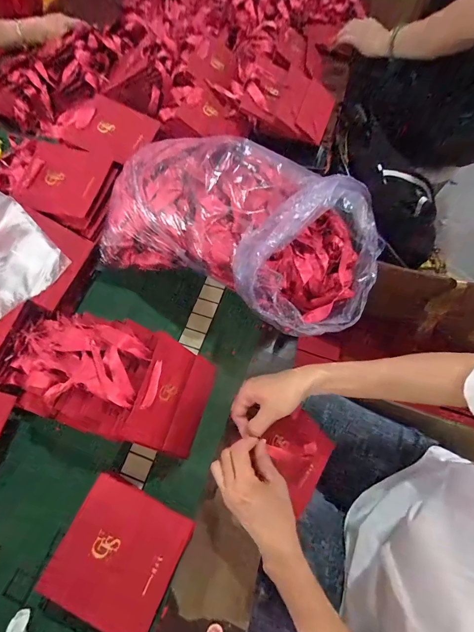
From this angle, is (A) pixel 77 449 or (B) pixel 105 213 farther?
(B) pixel 105 213

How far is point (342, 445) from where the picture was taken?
0.542 metres

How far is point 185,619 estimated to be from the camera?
370mm

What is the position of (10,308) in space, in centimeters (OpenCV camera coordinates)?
(-34.2, -1.1, 45.5)

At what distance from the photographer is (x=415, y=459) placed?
0.530 m

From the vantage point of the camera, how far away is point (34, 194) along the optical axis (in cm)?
52.5

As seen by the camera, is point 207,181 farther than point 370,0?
No

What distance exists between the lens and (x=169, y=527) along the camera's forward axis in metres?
0.387

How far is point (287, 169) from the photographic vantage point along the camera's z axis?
18.46 inches

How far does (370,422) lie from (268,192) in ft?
1.385

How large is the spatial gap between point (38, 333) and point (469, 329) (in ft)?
3.404

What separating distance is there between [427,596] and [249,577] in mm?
222

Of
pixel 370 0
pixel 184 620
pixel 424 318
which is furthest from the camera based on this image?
pixel 370 0

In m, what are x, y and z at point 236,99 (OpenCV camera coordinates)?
(-0.004, -0.445, 0.690)

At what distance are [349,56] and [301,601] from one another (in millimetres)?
1161

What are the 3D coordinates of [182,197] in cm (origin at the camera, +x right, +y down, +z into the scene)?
(-8.1, -16.9, 46.6)

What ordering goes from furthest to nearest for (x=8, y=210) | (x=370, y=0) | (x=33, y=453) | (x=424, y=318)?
(x=370, y=0) > (x=424, y=318) > (x=8, y=210) > (x=33, y=453)

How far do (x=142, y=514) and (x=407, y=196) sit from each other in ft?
3.018

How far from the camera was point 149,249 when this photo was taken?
1.750 feet

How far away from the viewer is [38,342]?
43.6 centimetres

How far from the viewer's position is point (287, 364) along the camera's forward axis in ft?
1.730

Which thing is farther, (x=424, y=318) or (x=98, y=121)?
(x=424, y=318)

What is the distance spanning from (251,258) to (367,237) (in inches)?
8.46
